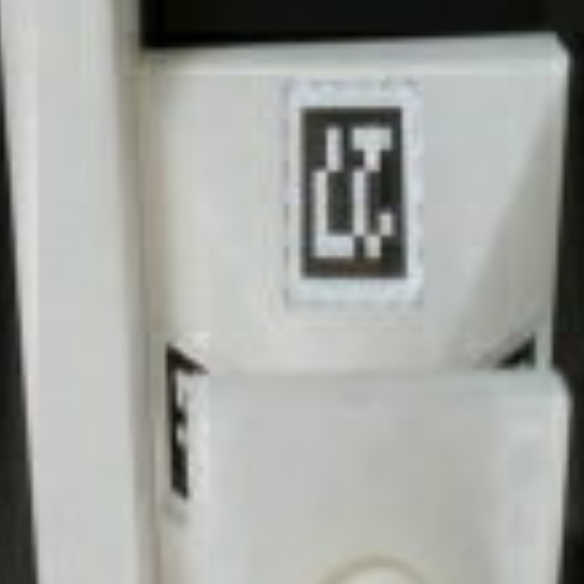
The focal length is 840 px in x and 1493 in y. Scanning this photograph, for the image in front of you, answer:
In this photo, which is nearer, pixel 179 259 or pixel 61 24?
pixel 61 24

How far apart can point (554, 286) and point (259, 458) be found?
80mm

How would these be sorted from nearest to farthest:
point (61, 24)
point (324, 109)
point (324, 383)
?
1. point (324, 383)
2. point (61, 24)
3. point (324, 109)

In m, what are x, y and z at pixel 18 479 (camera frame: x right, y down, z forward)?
(-0.064, 0.025, 0.196)

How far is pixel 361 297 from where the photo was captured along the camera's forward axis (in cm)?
16.1

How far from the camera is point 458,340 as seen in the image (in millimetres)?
164

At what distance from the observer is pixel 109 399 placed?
15.8 centimetres

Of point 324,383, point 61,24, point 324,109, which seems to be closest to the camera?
point 324,383

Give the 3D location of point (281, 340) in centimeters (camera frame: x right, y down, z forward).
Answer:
(-0.2, 0.5, 16.3)

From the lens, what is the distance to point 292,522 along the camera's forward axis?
12.5 centimetres

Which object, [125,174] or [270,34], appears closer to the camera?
[125,174]

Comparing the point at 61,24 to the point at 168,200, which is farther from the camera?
the point at 168,200

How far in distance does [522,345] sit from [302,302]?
0.151 ft

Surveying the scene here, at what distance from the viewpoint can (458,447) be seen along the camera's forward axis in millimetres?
124

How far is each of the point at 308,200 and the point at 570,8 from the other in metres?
0.060

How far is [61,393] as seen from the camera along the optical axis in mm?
158

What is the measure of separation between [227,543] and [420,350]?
0.171 ft

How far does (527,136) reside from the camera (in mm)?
165

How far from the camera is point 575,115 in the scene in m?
0.180

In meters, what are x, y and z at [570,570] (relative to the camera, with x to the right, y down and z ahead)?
(0.065, 0.037, 0.202)

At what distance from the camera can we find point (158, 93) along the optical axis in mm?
167

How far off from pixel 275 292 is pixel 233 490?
0.043m
